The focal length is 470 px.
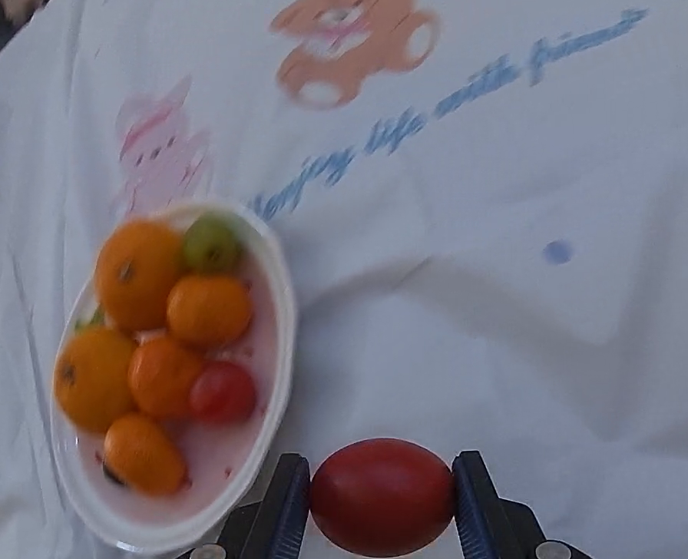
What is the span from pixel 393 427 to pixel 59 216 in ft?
1.13

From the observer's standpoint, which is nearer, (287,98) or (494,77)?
(494,77)

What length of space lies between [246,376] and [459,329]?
100mm

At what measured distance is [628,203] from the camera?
0.535ft

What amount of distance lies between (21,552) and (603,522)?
372 millimetres

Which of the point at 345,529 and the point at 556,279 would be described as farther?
the point at 556,279

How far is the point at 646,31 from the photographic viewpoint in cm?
18.1

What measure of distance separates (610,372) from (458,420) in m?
0.06

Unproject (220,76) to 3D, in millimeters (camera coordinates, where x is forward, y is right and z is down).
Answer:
(322, -92, -153)

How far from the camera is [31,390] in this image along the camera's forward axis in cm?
30.0

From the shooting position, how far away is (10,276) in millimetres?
367

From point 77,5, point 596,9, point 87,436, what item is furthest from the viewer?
point 77,5

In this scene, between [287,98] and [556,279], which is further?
[287,98]

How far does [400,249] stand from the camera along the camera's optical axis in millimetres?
205

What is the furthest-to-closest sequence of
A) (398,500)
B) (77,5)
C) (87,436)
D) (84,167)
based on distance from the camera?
(77,5), (84,167), (87,436), (398,500)

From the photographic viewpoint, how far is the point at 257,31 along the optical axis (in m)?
0.32

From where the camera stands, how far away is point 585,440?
5.72 inches

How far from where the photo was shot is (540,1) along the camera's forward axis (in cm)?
21.8

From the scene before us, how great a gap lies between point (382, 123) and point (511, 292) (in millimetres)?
115

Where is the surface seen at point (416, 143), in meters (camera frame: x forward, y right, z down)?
(0.223, 0.034, -0.067)

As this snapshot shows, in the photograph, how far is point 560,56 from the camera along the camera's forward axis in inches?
7.89

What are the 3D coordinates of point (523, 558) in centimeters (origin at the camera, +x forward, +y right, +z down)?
(6.9, 3.2, 4.9)

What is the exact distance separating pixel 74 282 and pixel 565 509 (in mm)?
345
